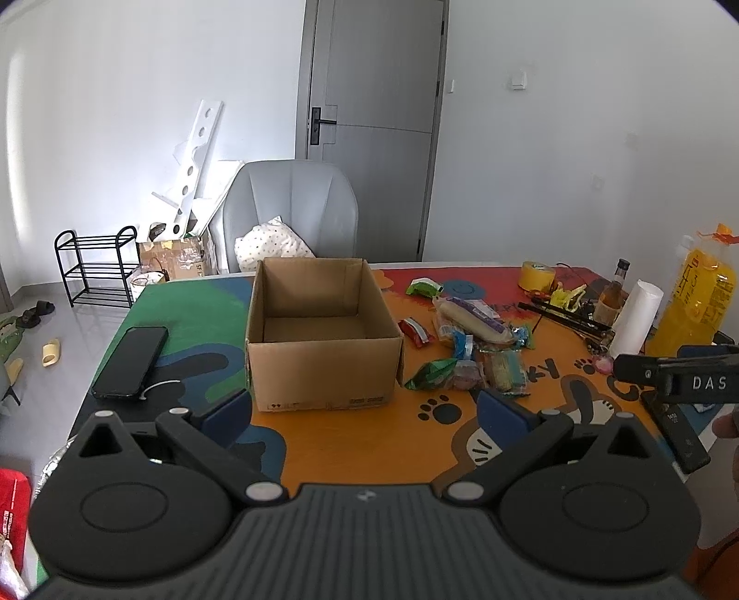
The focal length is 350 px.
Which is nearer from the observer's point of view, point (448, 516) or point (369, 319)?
point (448, 516)

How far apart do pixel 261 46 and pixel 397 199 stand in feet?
4.442

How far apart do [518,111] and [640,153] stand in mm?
684

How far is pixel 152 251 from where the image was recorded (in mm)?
1673

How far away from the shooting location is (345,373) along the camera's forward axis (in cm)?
35.3

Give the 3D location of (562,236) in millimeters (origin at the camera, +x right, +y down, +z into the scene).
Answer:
(727, -267, 1095)

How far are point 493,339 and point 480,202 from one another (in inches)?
53.80

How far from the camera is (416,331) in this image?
515 mm

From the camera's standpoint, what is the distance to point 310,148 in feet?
6.313

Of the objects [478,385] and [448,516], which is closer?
[448,516]

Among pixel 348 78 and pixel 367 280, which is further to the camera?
pixel 348 78

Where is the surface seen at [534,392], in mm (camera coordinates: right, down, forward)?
(237, 117, 431)

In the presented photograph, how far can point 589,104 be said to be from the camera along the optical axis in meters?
0.826

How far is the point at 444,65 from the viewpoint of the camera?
1.767 meters

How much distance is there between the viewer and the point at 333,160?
1.995m

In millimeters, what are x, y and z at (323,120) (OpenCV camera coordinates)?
(-254, -1141, 1847)

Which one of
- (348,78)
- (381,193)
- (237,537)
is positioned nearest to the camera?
(237,537)

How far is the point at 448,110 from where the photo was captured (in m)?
1.831

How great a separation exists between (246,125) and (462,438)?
2.034 m

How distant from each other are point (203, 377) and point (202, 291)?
9.73 inches

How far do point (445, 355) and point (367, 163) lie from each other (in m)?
1.848

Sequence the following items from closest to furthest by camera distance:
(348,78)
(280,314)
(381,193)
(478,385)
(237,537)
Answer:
(237,537) < (478,385) < (280,314) < (348,78) < (381,193)

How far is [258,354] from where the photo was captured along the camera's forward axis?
0.323 meters
